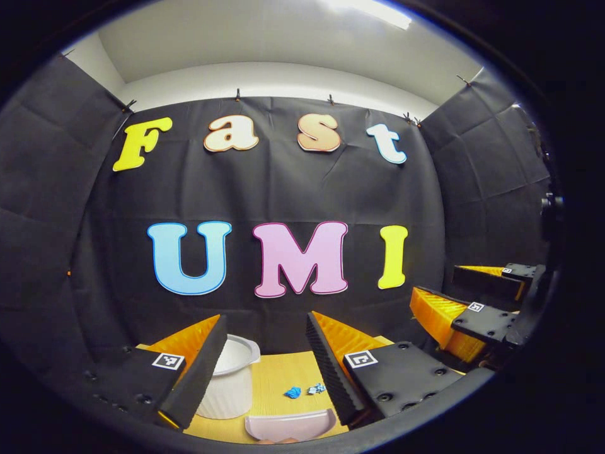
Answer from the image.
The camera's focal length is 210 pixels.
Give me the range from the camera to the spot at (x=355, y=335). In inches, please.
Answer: The camera is 4.3 in from the spot at (x=355, y=335).
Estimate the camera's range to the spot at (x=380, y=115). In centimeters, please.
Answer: Approximately 92.7 cm.
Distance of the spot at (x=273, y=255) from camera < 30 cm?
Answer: No.
